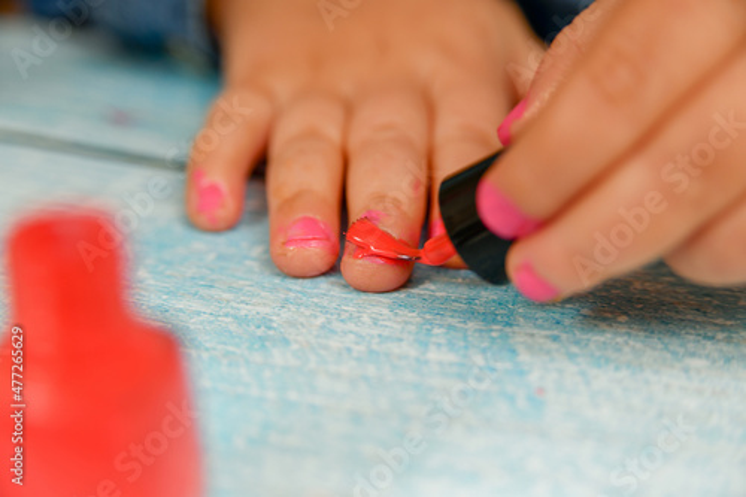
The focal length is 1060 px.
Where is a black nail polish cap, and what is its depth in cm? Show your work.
Location: (472, 226)
Edge pixels: (458, 172), (491, 282)
Span in pixels = sqrt((491 - 458)^2 + (282 - 172)^2) = 115 px
True span: about 1.5 cm
Depth = focal length * true span / span in pixels = 1060 * 1.5 / 115 = 13.8 cm
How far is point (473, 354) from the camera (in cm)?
13.5
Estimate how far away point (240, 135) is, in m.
0.18
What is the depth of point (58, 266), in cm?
12.5
